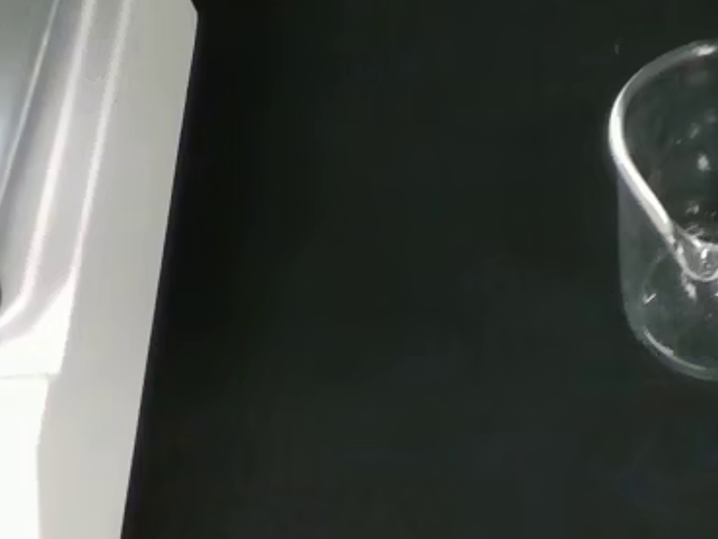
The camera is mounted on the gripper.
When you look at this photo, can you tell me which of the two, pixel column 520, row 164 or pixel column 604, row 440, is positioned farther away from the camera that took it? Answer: Pixel column 520, row 164
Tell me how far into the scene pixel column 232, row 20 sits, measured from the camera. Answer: About 39.7 cm
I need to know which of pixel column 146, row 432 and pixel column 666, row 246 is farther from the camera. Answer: Pixel column 146, row 432
